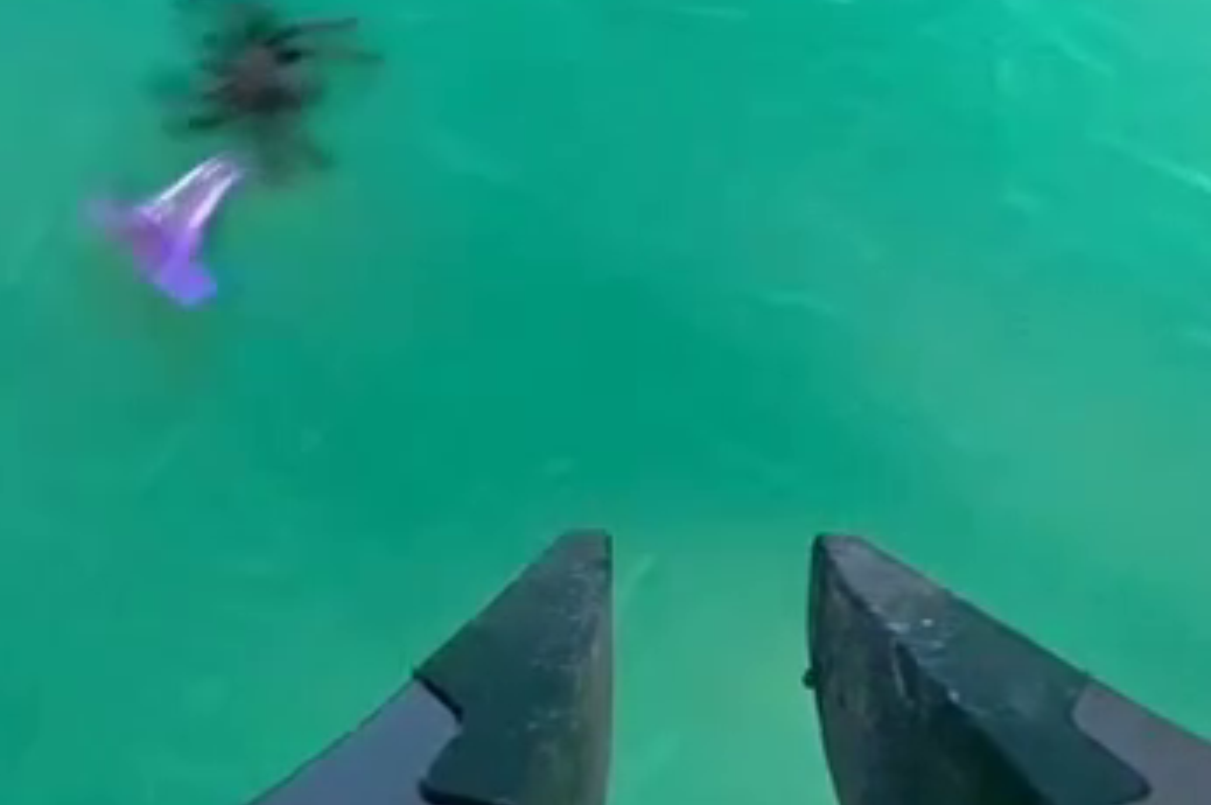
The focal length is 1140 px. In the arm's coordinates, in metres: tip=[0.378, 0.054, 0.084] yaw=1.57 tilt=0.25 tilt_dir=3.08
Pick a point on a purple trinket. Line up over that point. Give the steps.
Purple trinket: at (166, 232)
Going straight down, the gripper lands at: (685, 458)
Gap right in the image: about -0.085 m
Gap up in the image: about 0.038 m
Image right, in the arm's axes = (cos(yaw), sin(yaw)) = (cos(1.57), sin(1.57)) = (0.001, 1.000)
Image up, in the arm's axes = (-sin(yaw), cos(yaw)) = (-1.000, 0.001)
Move = gap right * image right + gap up * image up = -0.085 * (0.001, 1.000) + 0.038 * (-1.000, 0.001) = (-0.038, -0.085) m
New position = tip + move = (0.378, 0.054) + (-0.038, -0.085) = (0.340, -0.031) m
Distance to move = sqrt((-0.038)^2 + (-0.085)^2) = 0.093 m
Lined up already (within 0.02 m)? 0.093 >= 0.02, so no
